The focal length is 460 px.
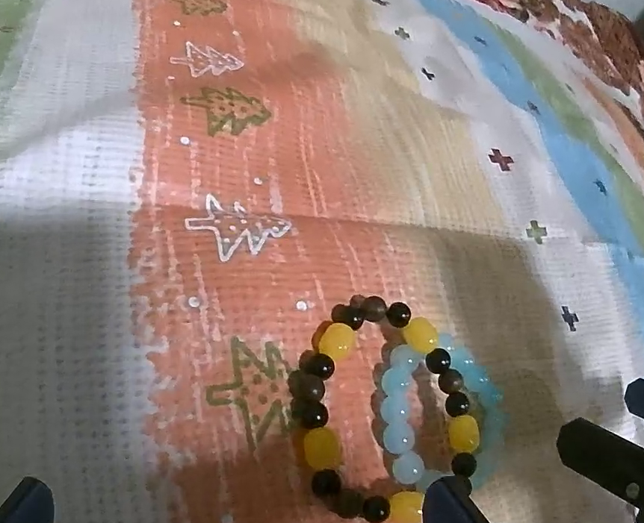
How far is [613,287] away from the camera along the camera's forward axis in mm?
284

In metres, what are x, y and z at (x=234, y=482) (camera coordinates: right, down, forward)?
(-0.026, 0.068, 0.128)

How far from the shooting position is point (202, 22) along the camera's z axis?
0.270m

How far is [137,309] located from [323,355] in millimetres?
67

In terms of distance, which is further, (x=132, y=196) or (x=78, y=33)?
(x=78, y=33)

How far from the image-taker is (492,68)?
0.429 metres

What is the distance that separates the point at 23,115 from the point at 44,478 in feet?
0.530

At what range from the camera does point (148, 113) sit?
184 millimetres

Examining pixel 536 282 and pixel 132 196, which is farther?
pixel 536 282

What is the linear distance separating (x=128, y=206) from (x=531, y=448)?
0.203m

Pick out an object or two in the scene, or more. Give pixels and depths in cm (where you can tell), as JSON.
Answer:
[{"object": "pale blue bracelet", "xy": [397, 424]}, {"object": "striped cloth", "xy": [4, 311], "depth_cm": 12.6}]

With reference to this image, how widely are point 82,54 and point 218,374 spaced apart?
0.198 metres

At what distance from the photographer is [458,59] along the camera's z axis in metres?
0.396

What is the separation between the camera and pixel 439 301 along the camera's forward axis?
205 mm

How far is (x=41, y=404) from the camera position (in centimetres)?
11.6

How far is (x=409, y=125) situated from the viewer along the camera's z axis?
10.86 inches

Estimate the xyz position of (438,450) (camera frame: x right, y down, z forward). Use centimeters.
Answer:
(4.6, 6.9, 16.1)

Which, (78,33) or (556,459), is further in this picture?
(78,33)
